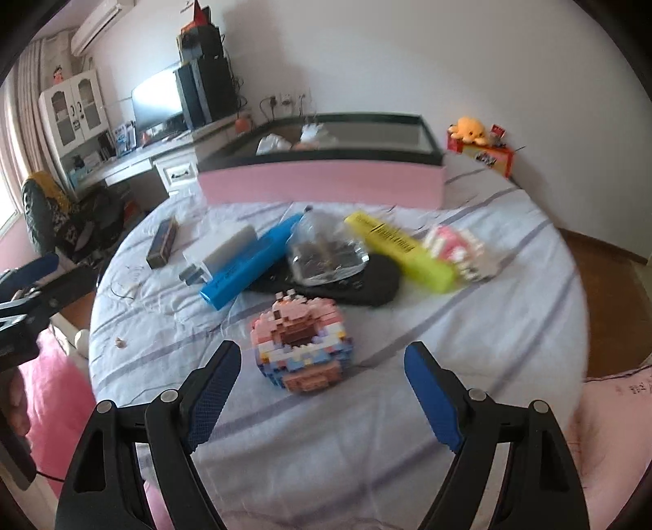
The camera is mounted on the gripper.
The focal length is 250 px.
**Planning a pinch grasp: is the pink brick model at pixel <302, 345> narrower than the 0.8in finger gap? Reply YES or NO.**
NO

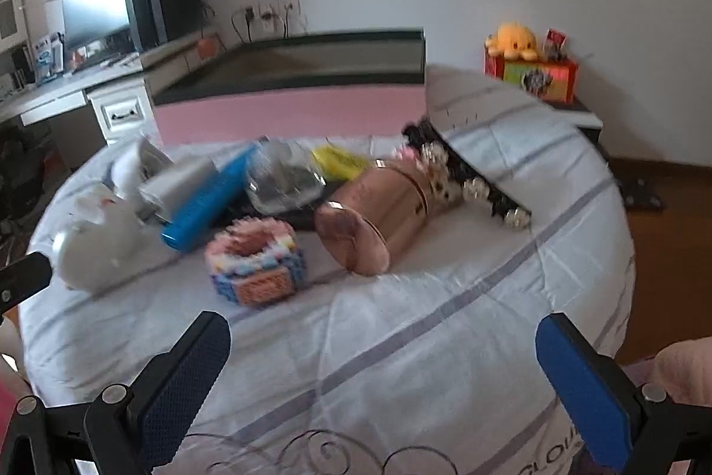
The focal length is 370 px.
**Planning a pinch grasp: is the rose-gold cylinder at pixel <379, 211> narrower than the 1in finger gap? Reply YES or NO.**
NO

